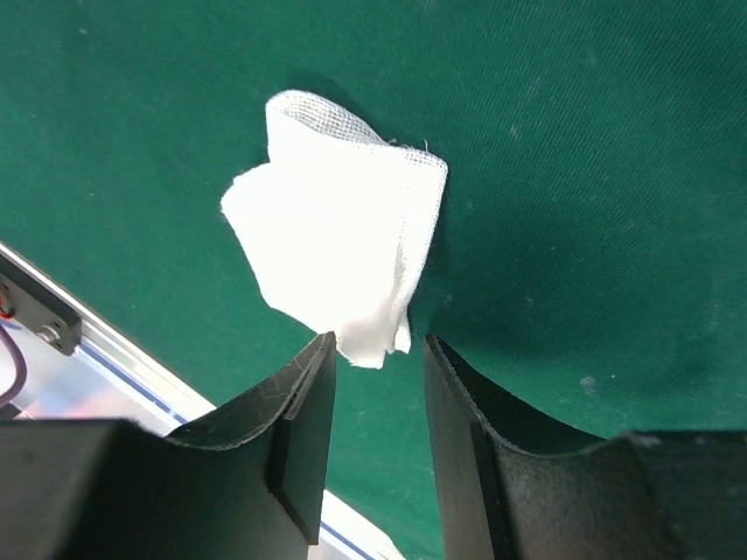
[request] Lateral offset, tool tip to the green cloth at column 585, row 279? Answer in mm.
[reply] Right: 52 millimetres.
